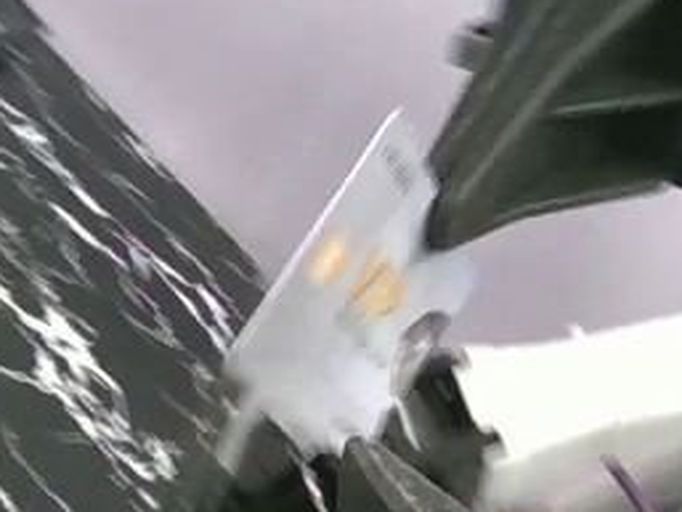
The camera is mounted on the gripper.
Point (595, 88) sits 240 mm from the camera.
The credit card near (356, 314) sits 209 mm from the camera.
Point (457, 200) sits 216 mm from the camera.
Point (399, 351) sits 229 mm from the camera.
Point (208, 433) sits 608 mm from the camera.
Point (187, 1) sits 736 mm from the camera.
